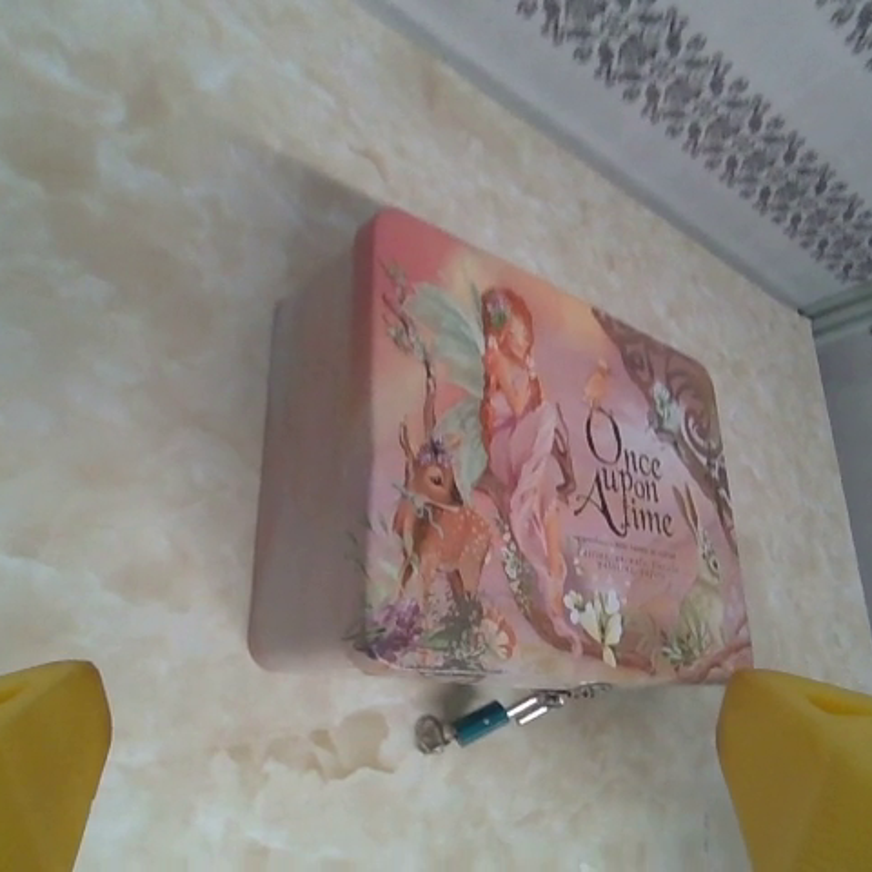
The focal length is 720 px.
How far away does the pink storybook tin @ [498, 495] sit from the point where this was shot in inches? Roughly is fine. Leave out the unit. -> 11
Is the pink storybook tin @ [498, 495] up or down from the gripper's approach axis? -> down
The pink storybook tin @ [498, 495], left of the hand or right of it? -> right
